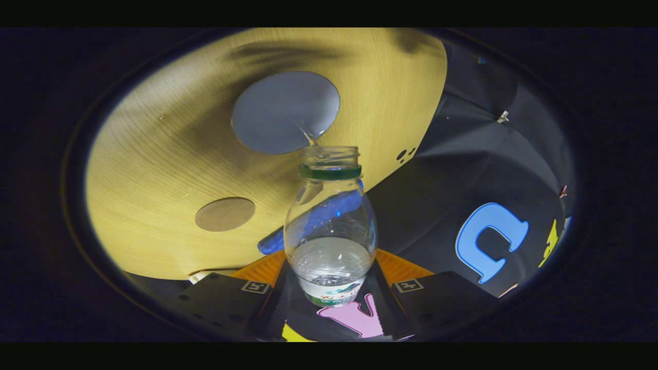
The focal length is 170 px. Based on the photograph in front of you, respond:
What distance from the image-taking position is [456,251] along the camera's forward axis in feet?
1.146

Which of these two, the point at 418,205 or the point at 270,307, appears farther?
the point at 418,205

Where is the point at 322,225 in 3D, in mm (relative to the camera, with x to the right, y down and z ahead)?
(-4, 23, 91)

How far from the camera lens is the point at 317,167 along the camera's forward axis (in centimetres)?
8.7

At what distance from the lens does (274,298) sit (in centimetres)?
6.6

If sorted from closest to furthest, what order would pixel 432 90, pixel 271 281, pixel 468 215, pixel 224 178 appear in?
pixel 271 281
pixel 224 178
pixel 432 90
pixel 468 215

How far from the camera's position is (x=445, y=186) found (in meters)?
0.484

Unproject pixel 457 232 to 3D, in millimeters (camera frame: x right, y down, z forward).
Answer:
(404, 156, 385)

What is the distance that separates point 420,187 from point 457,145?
26.4cm

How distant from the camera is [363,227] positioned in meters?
0.095

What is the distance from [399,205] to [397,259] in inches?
17.92

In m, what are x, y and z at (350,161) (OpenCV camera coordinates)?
(0.011, -0.018, 0.089)

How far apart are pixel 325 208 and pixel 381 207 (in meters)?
0.490

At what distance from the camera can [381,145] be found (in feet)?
1.131

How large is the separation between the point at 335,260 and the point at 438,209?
518 mm

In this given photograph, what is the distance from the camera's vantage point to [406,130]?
36.8 cm

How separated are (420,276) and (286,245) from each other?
0.093 metres

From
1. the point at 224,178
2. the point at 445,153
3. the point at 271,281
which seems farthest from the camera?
the point at 445,153

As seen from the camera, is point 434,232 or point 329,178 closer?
point 329,178

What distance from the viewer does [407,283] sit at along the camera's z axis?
7.0 cm

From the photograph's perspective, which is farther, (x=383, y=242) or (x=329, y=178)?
(x=383, y=242)

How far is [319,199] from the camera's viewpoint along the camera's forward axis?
9.1cm

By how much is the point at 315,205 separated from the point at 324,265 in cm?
4.4
